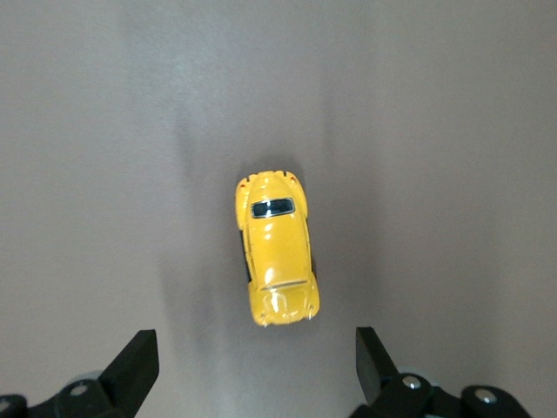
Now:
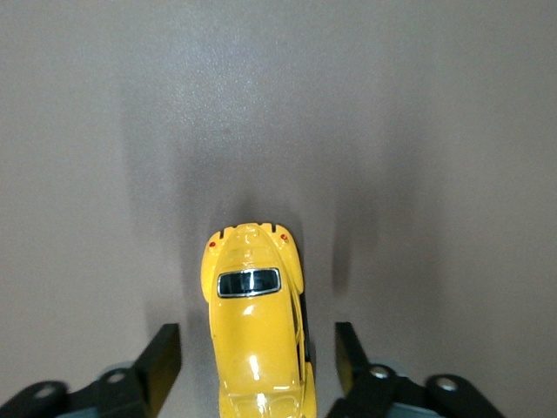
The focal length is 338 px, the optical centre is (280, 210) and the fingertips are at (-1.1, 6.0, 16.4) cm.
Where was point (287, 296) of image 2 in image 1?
[299, 216]
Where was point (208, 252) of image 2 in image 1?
[240, 190]
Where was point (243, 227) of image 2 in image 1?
[263, 174]
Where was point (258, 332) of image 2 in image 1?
[279, 241]
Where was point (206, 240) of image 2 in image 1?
[235, 185]
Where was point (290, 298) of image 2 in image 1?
[300, 217]
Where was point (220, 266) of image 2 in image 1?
[251, 199]
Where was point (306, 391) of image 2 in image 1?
[312, 285]
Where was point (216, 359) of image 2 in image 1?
[247, 266]
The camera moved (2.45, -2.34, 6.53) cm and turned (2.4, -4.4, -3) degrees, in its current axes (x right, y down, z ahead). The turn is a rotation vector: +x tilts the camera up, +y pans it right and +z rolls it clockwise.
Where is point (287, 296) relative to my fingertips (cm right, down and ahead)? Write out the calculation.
Same point in image 1: (299, 216)
Lens distortion: small
Without the rotation = (299, 216) rotated by (-2.4, 4.4, 3) degrees = (325, 232)
Disparity in y = 232 - 296 = -64 px
Pixels from centre = 232 - 210 = 22 px
Depth = (focal length * move down - pixels from centre * move ahead) / disparity = (338 * (-2.34) - 22 * 6.53) / (-64) = (-790.92 - 143.66) / (-64) = -934.58 / (-64) = 14.6 cm
Right of the camera = (x - centre x) * depth / focal length = (287 - 280) * 14.6 / 338 = 0.3 cm
Down from the camera = (y - centre y) * depth / focal length = (296 - 210) * 14.6 / 338 = 3.7 cm
From the fingertips = (right, down, depth) - fingertips = (0.3, 3.7, 14.6) - (-1.1, 6.0, 16.4) = (1.4, -2.3, -1.8) cm
Between the fingers? no
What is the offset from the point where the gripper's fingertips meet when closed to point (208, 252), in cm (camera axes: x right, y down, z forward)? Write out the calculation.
Same point in image 1: (240, 190)
Lens distortion: small
Without the rotation = (240, 190) rotated by (-2.4, 4.4, 3) degrees = (267, 203)
Disparity in x = 267 - 208 = 59 px
Pixels from centre = 267 - 280 = -13 px
Depth = (focal length * move right - pixels from centre * move ahead) / disparity = (338 * 2.45 - (-13) * 6.53) / 59 = (828.1 - (-84.89)) / 59 = 912.99 / 59 = 15.5 cm
Right of the camera = (x - centre x) * depth / focal length = (208 - 280) * 15.5 / 338 = -3.3 cm
Down from the camera = (y - centre y) * depth / focal length = (252 - 210) * 15.5 / 338 = 1.9 cm
From the fingertips = (right, down, depth) - fingertips = (-3.3, 1.9, 15.5) - (-1.1, 6.0, 16.4) = (-2.2, -4.1, -0.9) cm
Between the fingers? no
